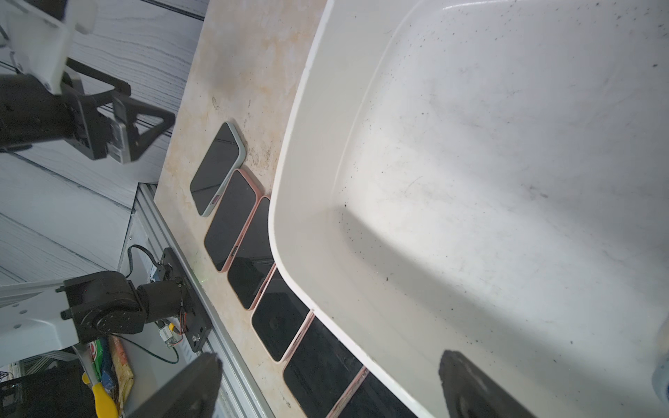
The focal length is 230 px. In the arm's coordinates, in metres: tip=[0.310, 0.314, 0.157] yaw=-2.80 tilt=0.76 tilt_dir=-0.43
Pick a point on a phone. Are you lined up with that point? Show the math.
Phone: pixel (226, 153)
Spot straight below the gripper: (418, 285)
Error right in the image ≈ -0.294 m
Error up in the image ≈ 0.158 m
Image right, in the arm's axes = (cos(yaw), sin(yaw)) = (cos(-2.80), sin(-2.80)) = (-0.942, -0.335)
Image up, in the arm's axes = (-sin(yaw), cos(yaw)) = (0.335, -0.942)
Move = error right × image right + error up × image up = -0.294 × (-0.942, -0.335) + 0.158 × (0.335, -0.942) = (0.330, -0.050) m
Goal = tip + move = (0.310, 0.314) + (0.330, -0.050) = (0.640, 0.264) m
Length of the move = √(0.330² + (-0.050)²) = 0.334 m
Lined up (within 0.02 m)? 0.334 ≥ 0.02, so no
